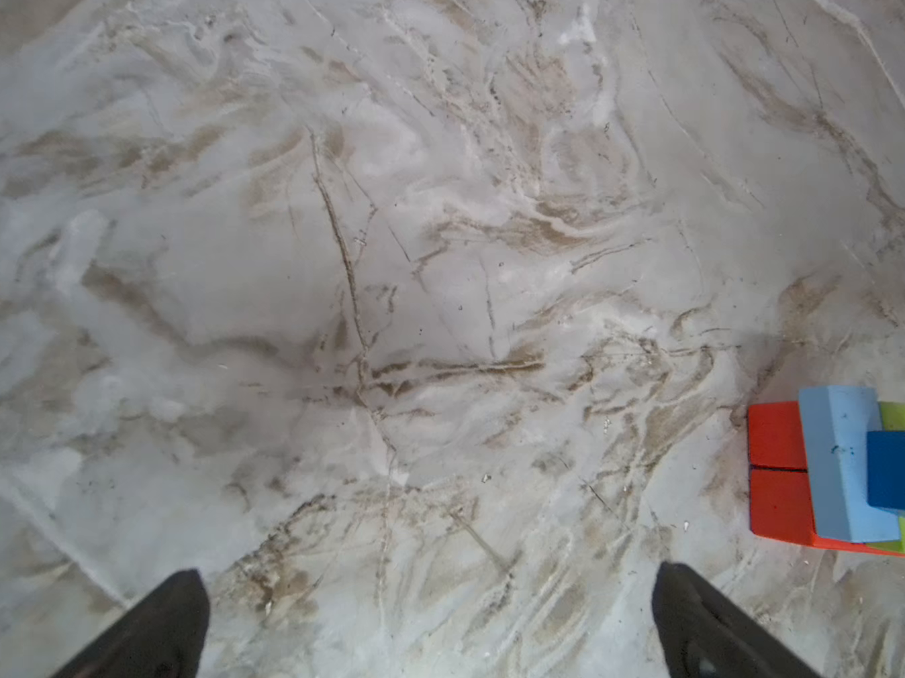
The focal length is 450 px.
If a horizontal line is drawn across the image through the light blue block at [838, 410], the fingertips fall below it.
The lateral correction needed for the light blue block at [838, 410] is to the right.
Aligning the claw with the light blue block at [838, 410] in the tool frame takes 17.6 cm to the right and 2.5 cm down.
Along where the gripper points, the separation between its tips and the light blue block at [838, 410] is 9.9 cm.
